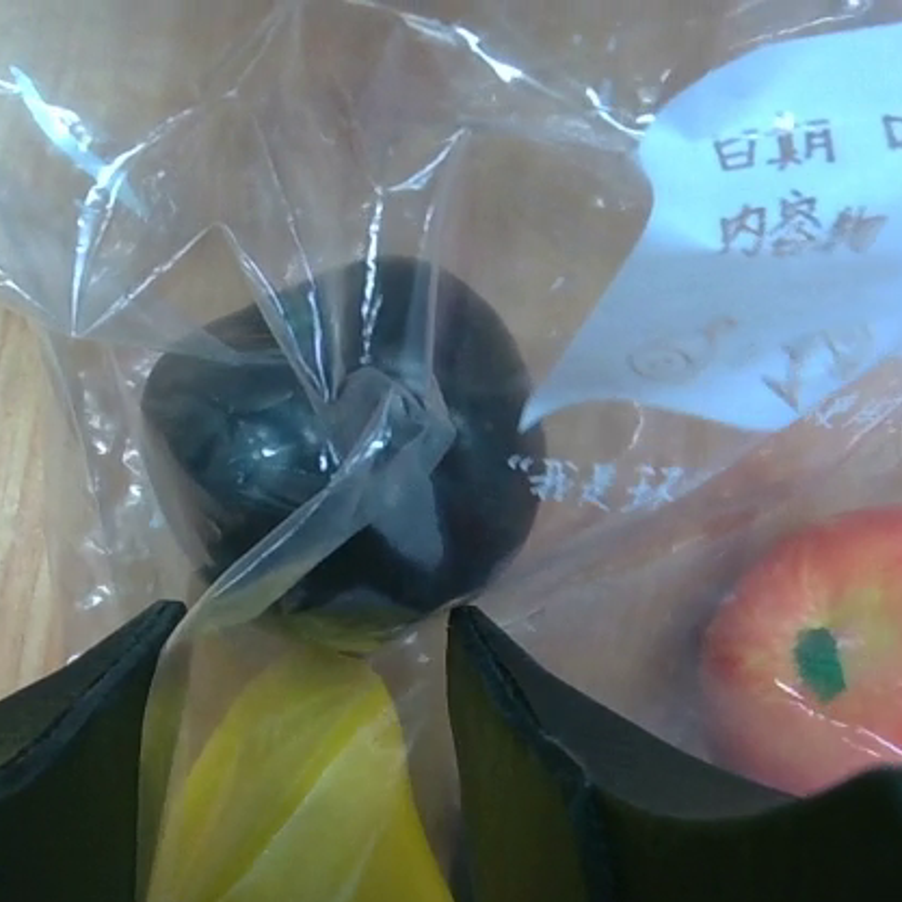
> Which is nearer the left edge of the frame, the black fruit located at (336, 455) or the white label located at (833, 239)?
the black fruit
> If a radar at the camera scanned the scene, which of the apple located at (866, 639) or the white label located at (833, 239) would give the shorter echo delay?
the white label
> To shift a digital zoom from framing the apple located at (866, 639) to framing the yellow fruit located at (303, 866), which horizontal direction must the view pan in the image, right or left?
left
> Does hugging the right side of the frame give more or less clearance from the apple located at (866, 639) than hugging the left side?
less
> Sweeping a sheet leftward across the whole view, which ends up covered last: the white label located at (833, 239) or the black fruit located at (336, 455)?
the black fruit
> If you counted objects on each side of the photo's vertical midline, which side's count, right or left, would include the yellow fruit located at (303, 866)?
left
